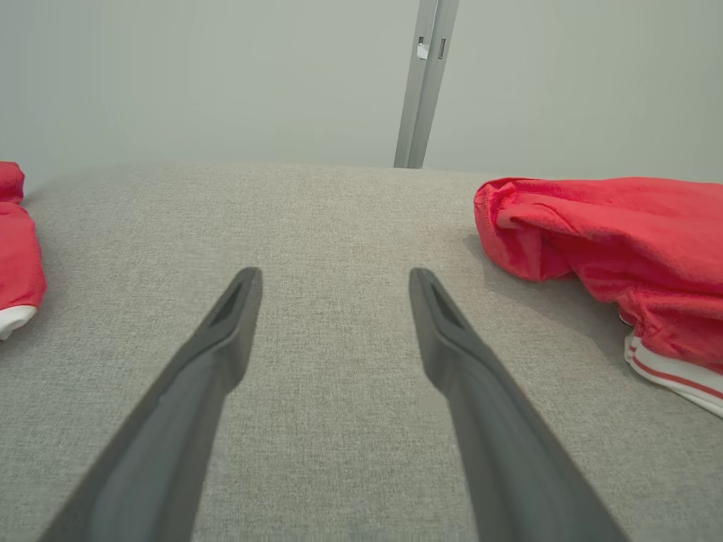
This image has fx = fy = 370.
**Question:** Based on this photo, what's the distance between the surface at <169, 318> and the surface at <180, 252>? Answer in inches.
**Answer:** About 2.9 inches

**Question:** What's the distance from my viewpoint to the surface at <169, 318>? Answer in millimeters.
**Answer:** About 233 millimeters

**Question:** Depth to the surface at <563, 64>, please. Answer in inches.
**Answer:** About 29.5 inches

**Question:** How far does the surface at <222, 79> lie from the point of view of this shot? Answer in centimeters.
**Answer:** About 66.9 centimeters

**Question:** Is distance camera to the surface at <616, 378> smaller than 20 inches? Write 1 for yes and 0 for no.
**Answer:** 1

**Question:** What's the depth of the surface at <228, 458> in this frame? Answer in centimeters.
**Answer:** About 17.9 centimeters

